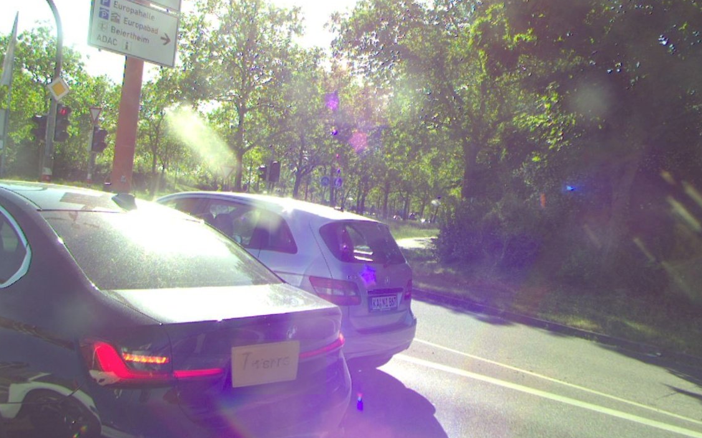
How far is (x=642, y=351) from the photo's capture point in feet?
33.5

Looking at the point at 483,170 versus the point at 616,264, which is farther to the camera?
the point at 483,170

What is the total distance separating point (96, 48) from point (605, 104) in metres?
10.2

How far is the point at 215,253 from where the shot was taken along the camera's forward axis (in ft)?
10.8

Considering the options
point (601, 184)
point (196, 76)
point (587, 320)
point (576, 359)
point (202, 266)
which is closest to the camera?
point (202, 266)

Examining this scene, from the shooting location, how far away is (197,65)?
34190 millimetres

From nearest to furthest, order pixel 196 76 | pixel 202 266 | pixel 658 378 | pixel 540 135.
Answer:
1. pixel 202 266
2. pixel 658 378
3. pixel 540 135
4. pixel 196 76

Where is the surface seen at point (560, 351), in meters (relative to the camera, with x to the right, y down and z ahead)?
(3.08, 1.89, 9.14)

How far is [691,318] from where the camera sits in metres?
12.1

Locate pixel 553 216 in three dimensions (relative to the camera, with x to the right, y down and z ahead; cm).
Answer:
(531, -6, 1628)

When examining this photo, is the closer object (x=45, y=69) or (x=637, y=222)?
(x=637, y=222)

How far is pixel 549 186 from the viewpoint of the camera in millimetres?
17772

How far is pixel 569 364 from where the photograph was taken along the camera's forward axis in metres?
8.25

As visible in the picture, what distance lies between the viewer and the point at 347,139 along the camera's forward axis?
3115 centimetres

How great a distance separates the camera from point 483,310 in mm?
12485

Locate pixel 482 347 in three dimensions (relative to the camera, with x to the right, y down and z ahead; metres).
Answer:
(1.84, 1.73, 8.64)

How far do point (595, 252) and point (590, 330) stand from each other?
382cm

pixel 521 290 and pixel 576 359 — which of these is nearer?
pixel 576 359

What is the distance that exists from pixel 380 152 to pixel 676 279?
892 inches

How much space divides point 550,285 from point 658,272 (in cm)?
231

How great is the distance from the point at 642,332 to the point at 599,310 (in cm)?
170

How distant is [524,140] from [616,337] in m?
6.31

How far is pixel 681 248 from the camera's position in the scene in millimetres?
13404
